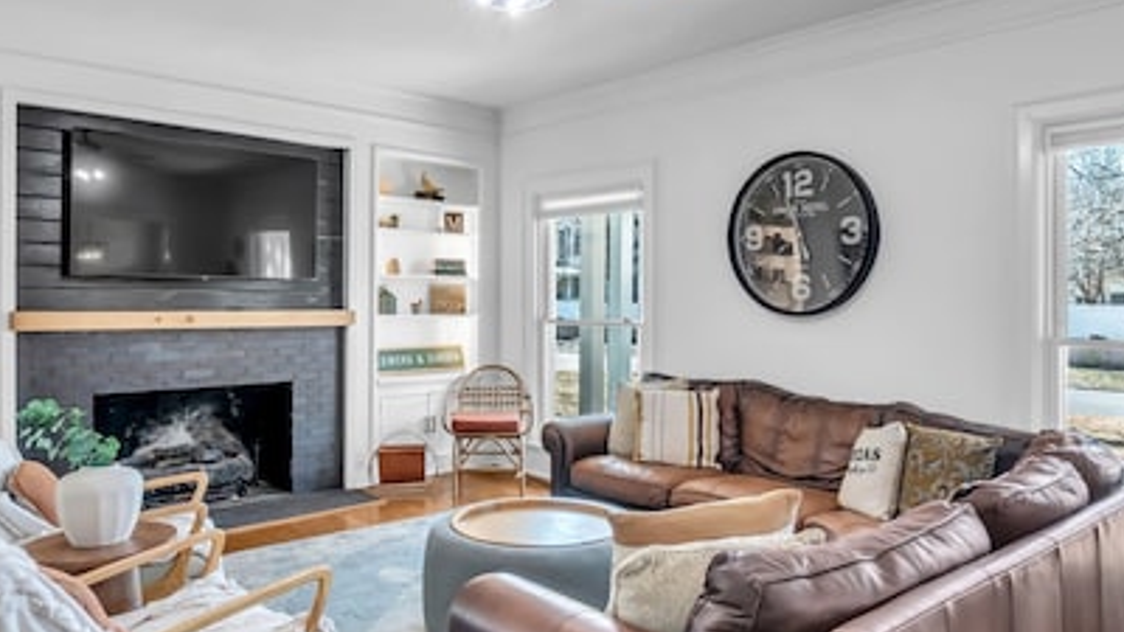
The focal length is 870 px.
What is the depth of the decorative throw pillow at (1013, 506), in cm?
212.0
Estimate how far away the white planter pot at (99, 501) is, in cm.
270.1
